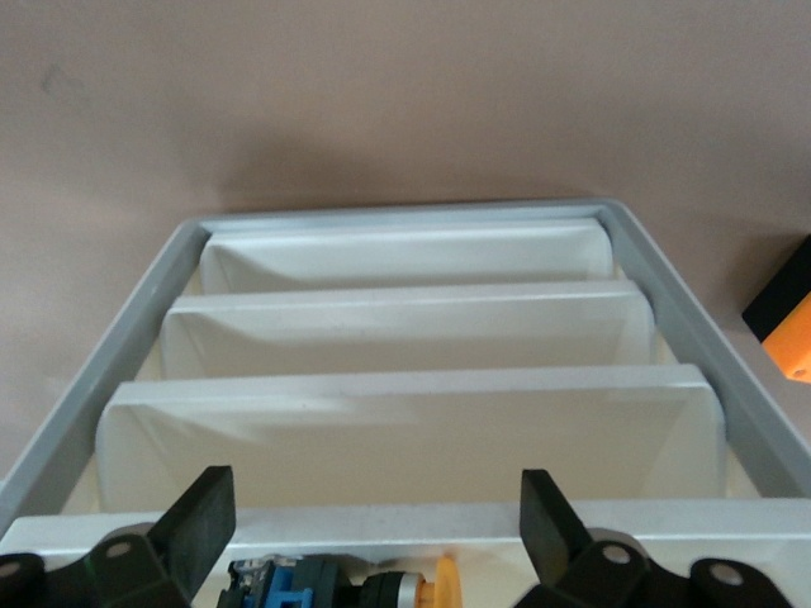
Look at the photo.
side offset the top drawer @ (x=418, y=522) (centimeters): right: 1.3
